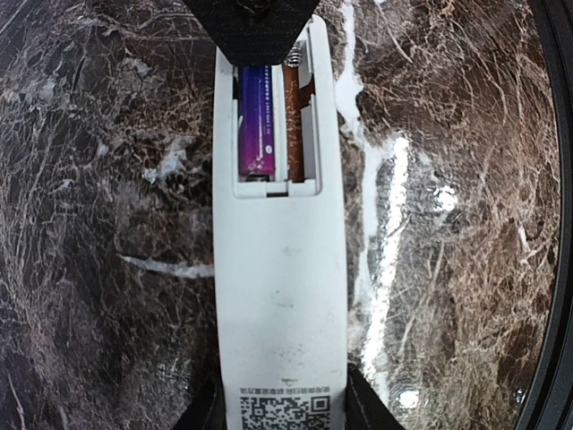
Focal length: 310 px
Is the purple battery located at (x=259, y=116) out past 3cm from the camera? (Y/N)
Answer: Y
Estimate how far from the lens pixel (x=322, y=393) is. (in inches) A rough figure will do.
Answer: 3in
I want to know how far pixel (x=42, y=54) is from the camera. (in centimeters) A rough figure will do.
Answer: 11cm
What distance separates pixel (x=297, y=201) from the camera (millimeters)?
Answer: 80mm
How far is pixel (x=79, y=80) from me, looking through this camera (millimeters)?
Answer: 107mm
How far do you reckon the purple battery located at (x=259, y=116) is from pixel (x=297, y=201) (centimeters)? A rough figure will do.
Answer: 3cm
